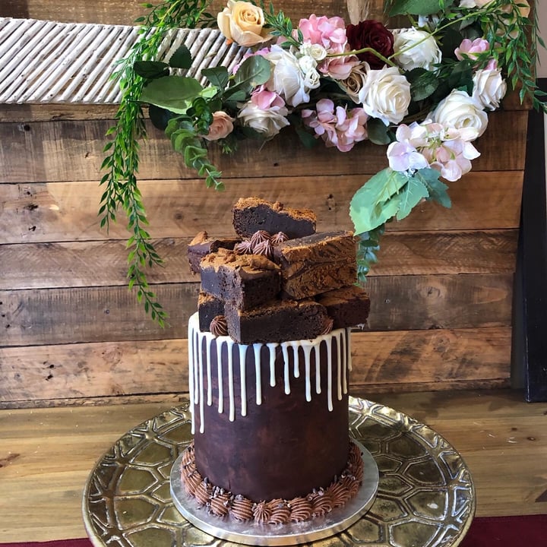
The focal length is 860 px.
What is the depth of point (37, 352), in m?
1.108
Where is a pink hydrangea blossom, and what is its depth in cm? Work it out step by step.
Location: (433, 149)
Endpoints: (389, 146), (479, 153)
Size in the image = √((479 − 389)² + (153 − 146)²) = 90 px
Physical size ≈ 10.2 cm
Depth = focal length × physical size / size in the image = 860 × 10.2 / 90 = 97.5 cm
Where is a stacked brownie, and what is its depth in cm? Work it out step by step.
Location: (276, 276)
Endpoints: (190, 266), (365, 292)
Size in the image = √((365 − 190)² + (292 − 266)²) = 177 px
Physical size ≈ 16.3 cm
Depth = focal length × physical size / size in the image = 860 × 16.3 / 177 = 79.2 cm
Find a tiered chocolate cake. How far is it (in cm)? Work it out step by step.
Location: (272, 368)
Endpoints: (267, 521), (276, 204)
Size in the image = √((276 − 267)² + (521 − 204)²) = 317 px
Physical size ≈ 29.8 cm
Depth = focal length × physical size / size in the image = 860 × 29.8 / 317 = 80.8 cm
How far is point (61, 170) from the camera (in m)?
1.045
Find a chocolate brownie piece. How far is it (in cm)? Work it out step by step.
Location: (278, 321)
Endpoints: (228, 325), (330, 318)
Size in the image = √((330 − 228)² + (325 − 318)²) = 102 px
Physical size ≈ 9.3 cm
Depth = focal length × physical size / size in the image = 860 × 9.3 / 102 = 78.4 cm
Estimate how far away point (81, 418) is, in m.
1.107
